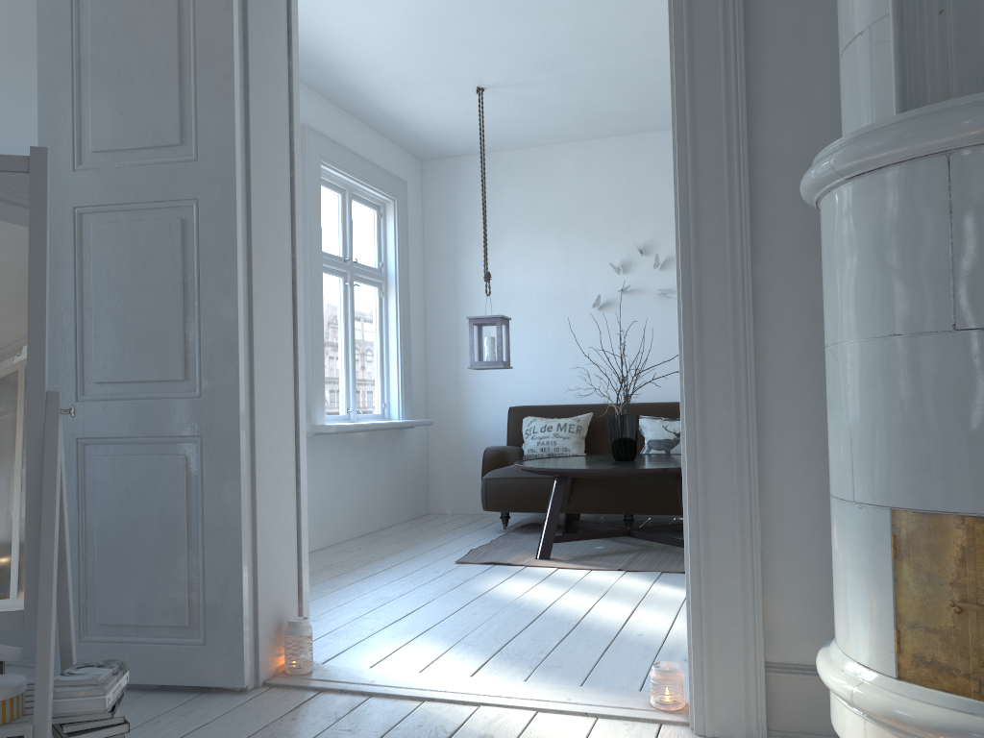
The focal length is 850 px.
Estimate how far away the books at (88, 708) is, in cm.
201.0
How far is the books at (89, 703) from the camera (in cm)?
200.8
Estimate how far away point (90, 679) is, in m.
1.997
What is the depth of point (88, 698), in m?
1.987
